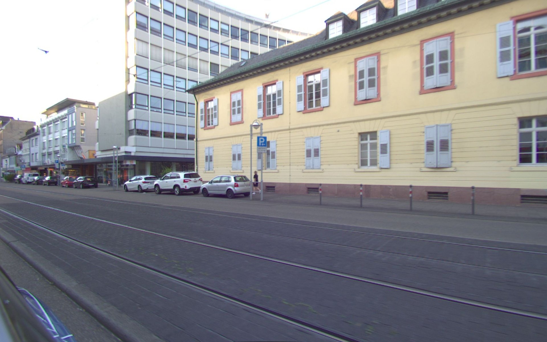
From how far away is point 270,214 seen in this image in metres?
10.7

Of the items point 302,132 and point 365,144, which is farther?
point 302,132

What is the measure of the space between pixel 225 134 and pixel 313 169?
8922 millimetres

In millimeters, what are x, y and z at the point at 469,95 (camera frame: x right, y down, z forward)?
(9095, -3317, 12944)

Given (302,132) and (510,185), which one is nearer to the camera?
(510,185)

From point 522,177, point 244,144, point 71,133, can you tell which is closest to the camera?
point 522,177

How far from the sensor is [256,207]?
13164mm

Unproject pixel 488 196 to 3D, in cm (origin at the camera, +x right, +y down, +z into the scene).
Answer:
(965, 114, 1249)

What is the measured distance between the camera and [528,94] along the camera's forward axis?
1163 centimetres

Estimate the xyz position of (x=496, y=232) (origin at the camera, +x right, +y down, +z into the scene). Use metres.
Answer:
(5.67, 1.51, 7.09)

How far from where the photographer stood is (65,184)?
3700 cm

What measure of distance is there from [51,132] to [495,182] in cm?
7071

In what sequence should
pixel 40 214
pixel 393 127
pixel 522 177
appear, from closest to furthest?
pixel 40 214 < pixel 522 177 < pixel 393 127

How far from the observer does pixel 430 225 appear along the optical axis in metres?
8.29

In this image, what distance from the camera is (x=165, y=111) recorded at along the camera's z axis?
3768 centimetres

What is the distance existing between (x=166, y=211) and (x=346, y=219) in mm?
6841

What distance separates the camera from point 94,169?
4429 cm

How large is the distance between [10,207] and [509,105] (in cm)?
2219

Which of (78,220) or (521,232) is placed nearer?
(521,232)

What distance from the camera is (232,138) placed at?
23.0 m

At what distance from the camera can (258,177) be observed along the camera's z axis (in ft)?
65.8

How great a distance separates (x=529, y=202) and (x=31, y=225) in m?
18.0

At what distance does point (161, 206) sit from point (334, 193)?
9.80 meters
